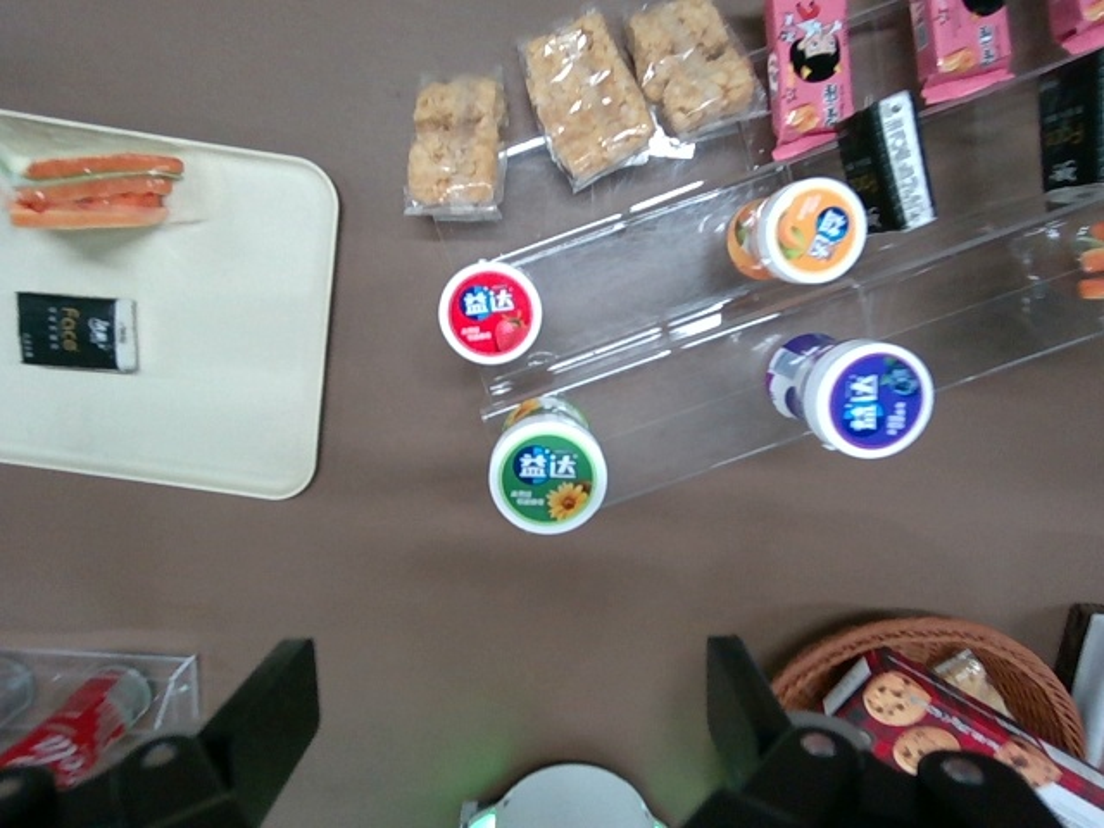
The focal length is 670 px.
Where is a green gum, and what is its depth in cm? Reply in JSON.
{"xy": [549, 482], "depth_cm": 30.7}
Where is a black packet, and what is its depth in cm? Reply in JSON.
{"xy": [73, 332], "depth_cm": 48.8}
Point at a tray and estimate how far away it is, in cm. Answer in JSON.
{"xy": [225, 397], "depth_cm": 52.8}
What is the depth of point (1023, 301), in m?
0.530
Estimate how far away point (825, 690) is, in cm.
55.4
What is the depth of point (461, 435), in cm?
54.0
